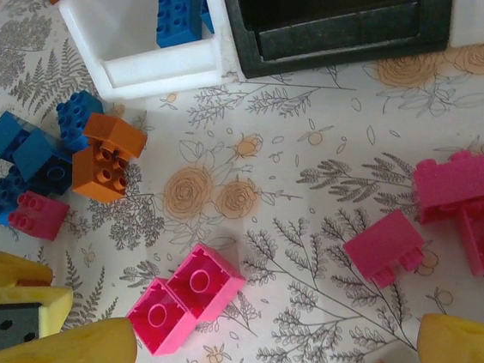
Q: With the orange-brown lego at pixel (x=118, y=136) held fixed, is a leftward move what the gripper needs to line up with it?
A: Yes.
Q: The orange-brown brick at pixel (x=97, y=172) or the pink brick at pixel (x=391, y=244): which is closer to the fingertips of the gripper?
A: The pink brick.
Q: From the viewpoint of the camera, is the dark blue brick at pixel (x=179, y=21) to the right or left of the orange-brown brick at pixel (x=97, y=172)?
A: Right.
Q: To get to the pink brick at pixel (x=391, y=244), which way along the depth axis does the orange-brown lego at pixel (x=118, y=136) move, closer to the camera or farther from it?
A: Closer.
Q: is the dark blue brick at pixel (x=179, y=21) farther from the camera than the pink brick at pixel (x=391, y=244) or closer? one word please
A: Farther.
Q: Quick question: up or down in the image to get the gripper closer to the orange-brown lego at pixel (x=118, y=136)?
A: Up.
